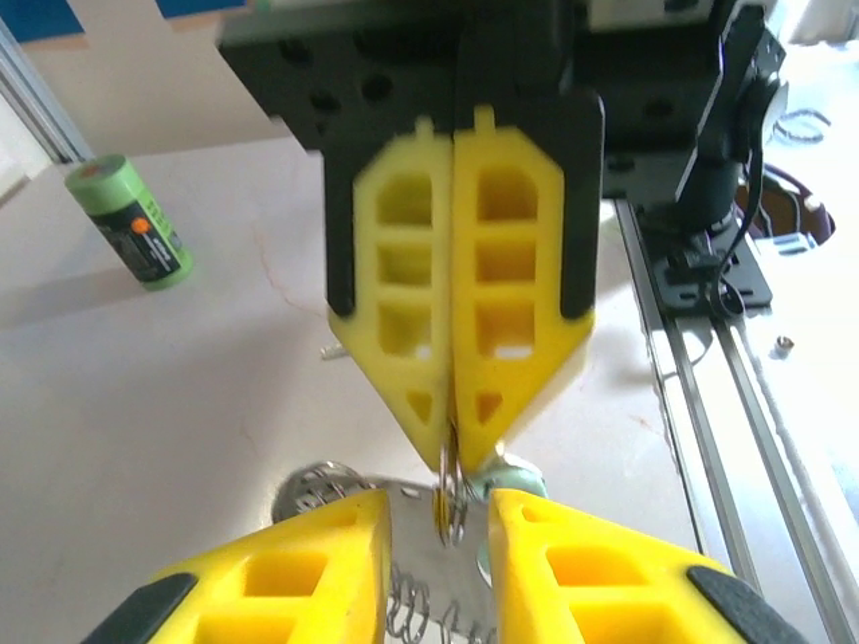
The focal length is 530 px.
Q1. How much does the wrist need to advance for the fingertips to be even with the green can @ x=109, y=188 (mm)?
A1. 330mm

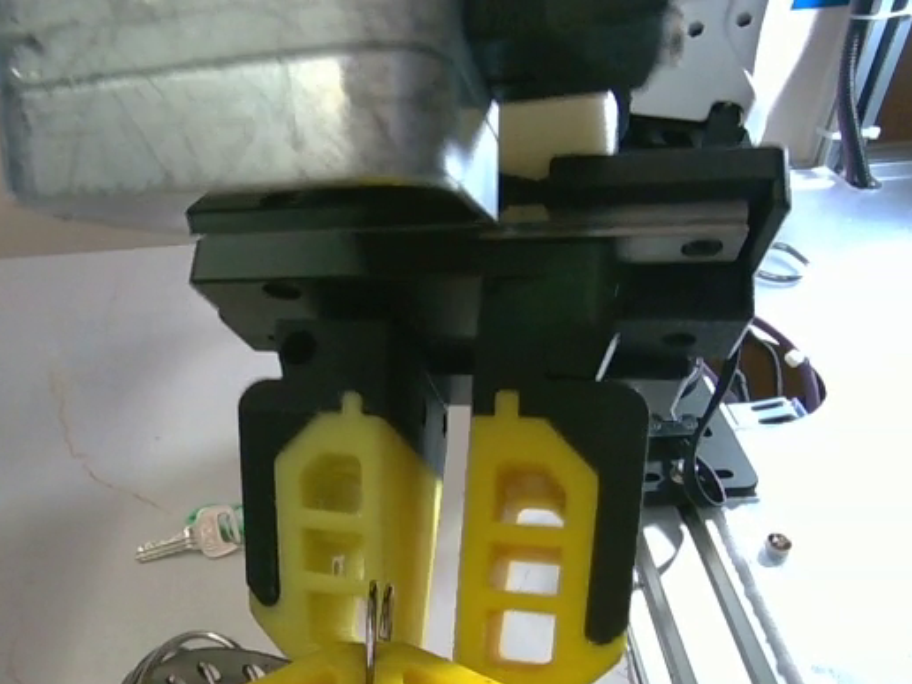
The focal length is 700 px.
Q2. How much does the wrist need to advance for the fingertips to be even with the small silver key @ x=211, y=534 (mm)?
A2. 215mm

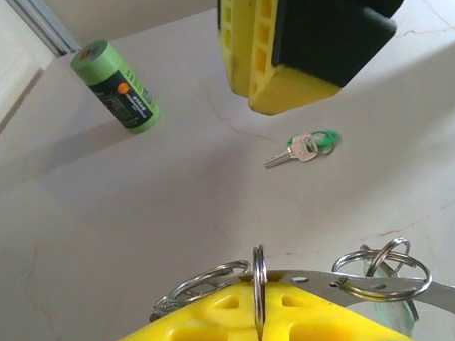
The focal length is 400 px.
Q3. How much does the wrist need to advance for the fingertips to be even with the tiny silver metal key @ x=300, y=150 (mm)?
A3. 259mm

